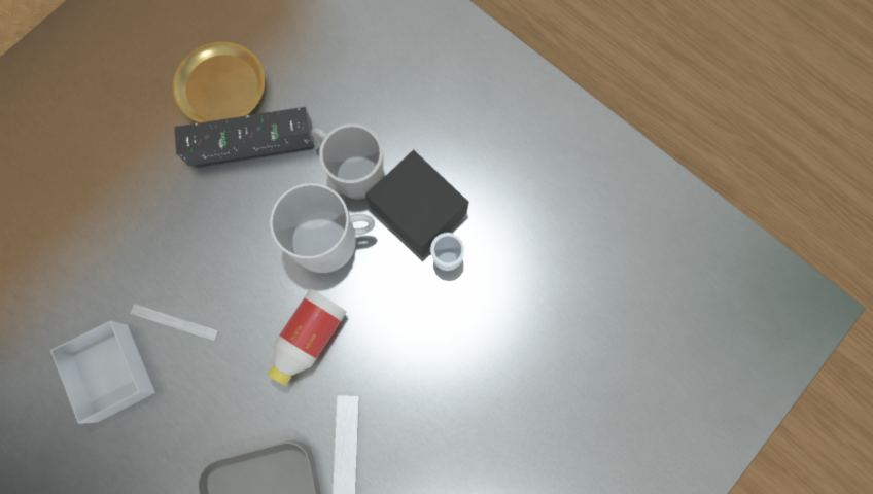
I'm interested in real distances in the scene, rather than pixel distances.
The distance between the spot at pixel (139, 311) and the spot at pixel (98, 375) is 10 cm.
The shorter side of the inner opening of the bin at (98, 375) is 8 cm.
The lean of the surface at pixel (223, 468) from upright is 90°.
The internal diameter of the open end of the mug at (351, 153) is 8 cm.
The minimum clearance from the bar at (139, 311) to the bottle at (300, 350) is 9 cm.
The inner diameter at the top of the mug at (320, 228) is 9 cm.
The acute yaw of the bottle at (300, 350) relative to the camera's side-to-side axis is 59°.
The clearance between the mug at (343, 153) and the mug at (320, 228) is 2 cm.
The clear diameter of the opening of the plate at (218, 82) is 14 cm.
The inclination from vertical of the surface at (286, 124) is 90°.
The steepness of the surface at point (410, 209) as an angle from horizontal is 0°.
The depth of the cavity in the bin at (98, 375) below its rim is 5 cm.
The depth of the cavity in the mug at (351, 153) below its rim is 9 cm.
